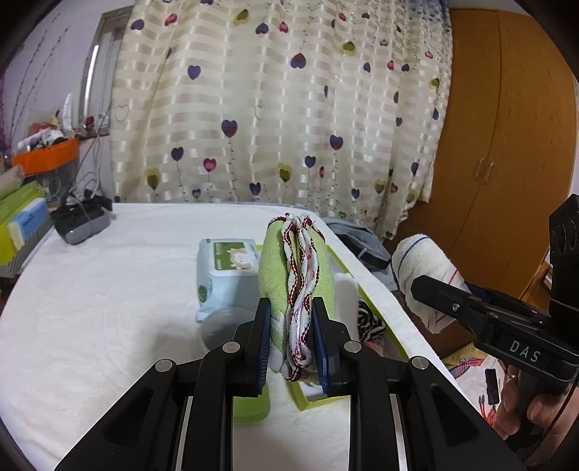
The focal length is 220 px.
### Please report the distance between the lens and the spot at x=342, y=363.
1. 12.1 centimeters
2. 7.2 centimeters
2

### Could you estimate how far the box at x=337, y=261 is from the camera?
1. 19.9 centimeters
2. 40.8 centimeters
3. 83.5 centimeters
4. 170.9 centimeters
2

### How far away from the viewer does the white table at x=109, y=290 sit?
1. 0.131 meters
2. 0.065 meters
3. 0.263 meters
3

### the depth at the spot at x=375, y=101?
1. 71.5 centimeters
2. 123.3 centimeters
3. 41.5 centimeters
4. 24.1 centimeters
1

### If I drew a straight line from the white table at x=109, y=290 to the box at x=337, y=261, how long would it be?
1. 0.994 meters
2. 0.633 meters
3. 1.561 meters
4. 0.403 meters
4

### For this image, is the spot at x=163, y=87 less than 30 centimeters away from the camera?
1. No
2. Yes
1

